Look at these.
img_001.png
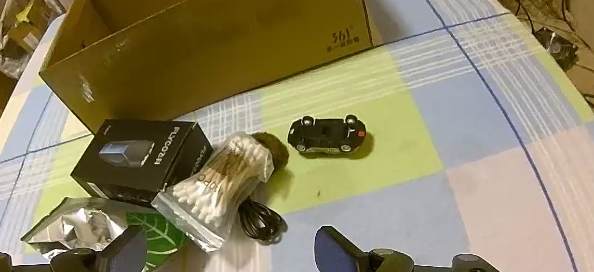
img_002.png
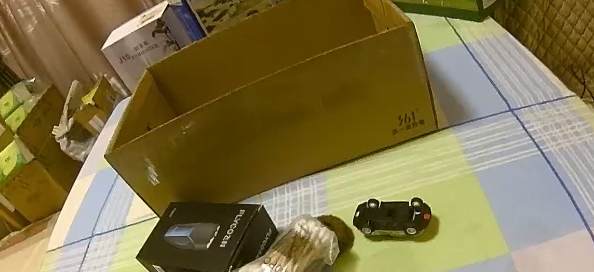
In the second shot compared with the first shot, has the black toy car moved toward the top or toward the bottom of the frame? Toward the bottom
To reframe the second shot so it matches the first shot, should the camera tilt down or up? Down
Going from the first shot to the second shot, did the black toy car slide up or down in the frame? Down
